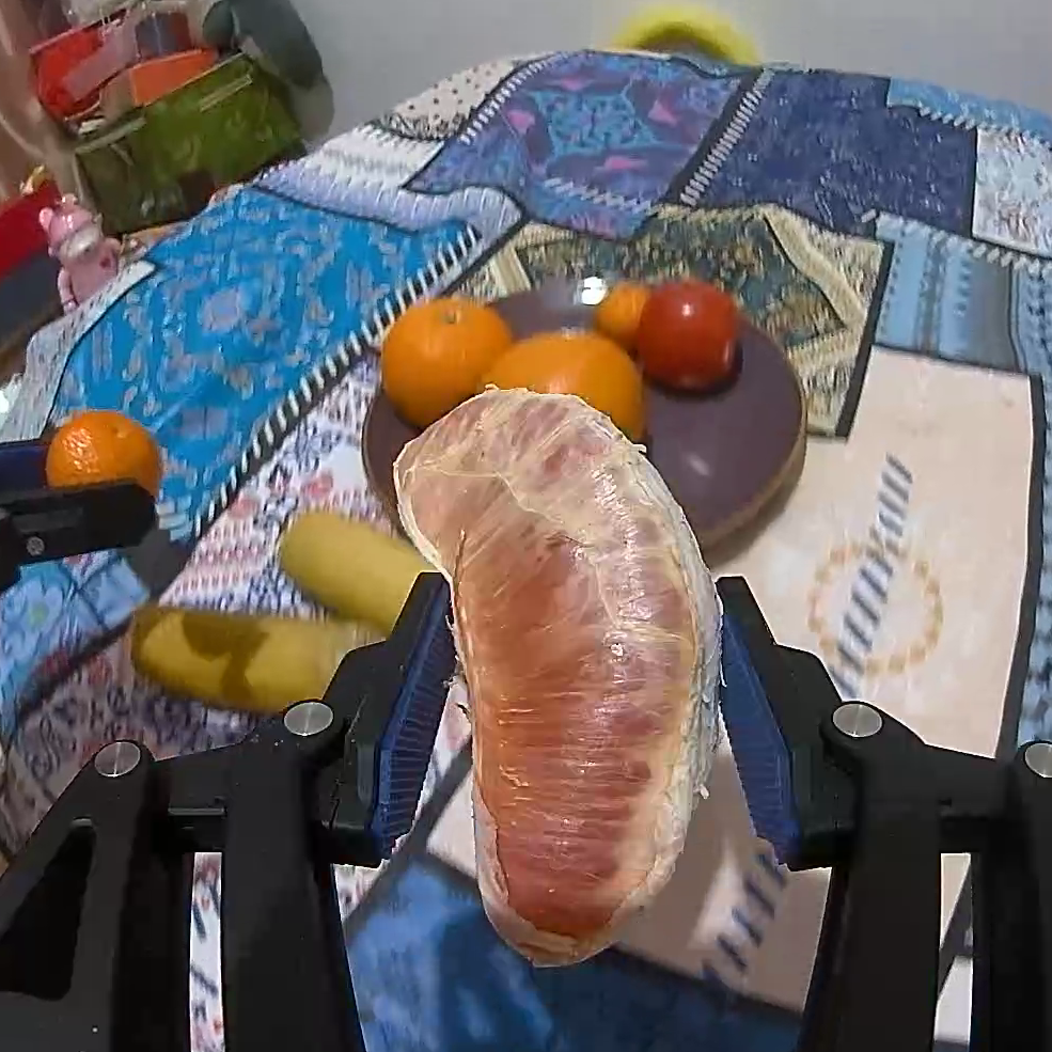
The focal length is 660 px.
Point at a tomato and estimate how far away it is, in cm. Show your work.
Position in the image: (687, 336)
Edges: (684, 390), (691, 278)
Size in pixels = sqrt((691 - 684)^2 + (390 - 278)^2) = 112 px
Physical size ≈ 5.1 cm
Depth = focal length * physical size / size in pixels = 660 * 5.1 / 112 = 30.1 cm
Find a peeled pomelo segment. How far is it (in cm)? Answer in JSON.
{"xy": [585, 611], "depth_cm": 9.9}
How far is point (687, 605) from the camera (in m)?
0.100
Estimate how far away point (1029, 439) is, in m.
0.256
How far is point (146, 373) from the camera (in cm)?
35.1
